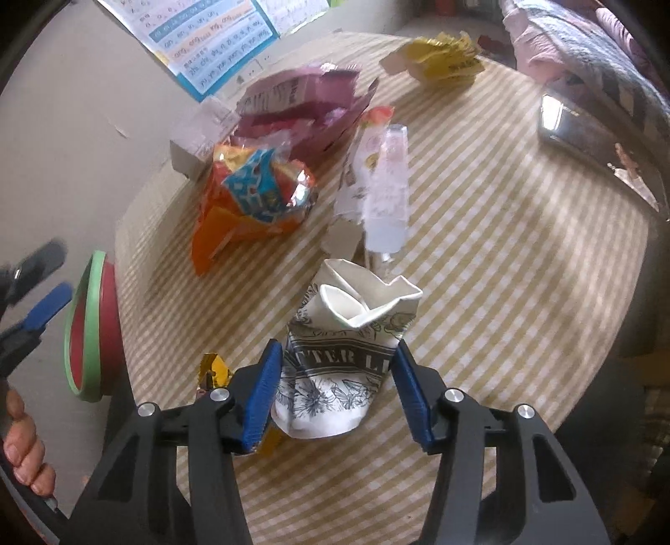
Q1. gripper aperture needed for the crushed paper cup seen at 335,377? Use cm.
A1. 5 centimetres

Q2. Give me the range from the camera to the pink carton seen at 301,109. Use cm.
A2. 16 centimetres

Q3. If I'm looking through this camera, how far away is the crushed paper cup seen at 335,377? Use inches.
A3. 4 inches

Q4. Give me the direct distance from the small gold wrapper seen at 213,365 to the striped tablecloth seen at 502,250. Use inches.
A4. 7 inches

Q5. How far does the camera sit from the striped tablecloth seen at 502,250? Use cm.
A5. 13 centimetres

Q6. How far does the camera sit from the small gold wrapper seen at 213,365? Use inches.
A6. 5 inches

